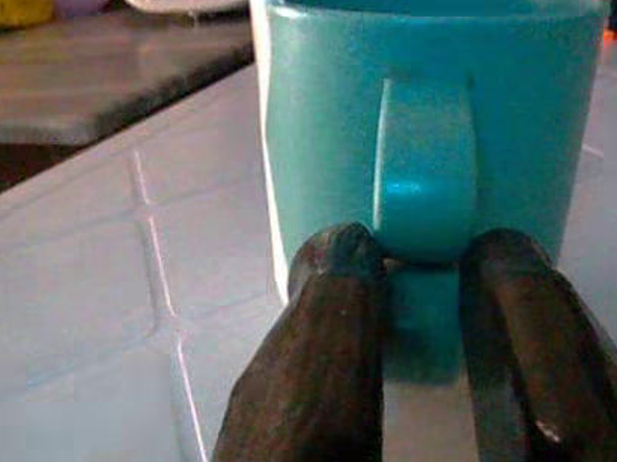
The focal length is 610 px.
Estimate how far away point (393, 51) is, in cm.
10.0
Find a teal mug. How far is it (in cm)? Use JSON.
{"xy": [425, 106], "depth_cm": 9.6}
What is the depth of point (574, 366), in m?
0.064
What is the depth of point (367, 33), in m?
0.100
